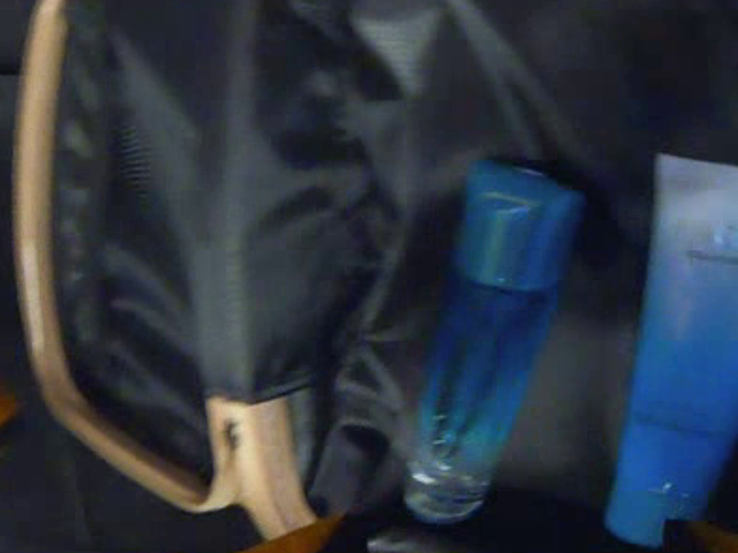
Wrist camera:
How do the spot at (59, 85) and the spot at (68, 463) compare, which is closer to the camera? the spot at (59, 85)
How far is the spot at (258, 476) from me, looking through this camera, in cm? approx. 20.7 cm
What distance is the spot at (471, 416) from the camera at, in cm? approx. 20.5 cm
For this image, is the camera closer to the spot at (597, 63) or not, when compared with the spot at (151, 19)? (Y/N) Y
What's the distance to the spot at (443, 352) from the camera position, in cm? approx. 20.8 cm
Estimate, in the real 3D scene, the distance from the spot at (443, 352) to the spot at (59, 85). I need it in cm. approx. 29.1 cm
I'm wondering how far the spot at (151, 19) is from the spot at (258, 476). I need it in cm. approx. 22.4 cm
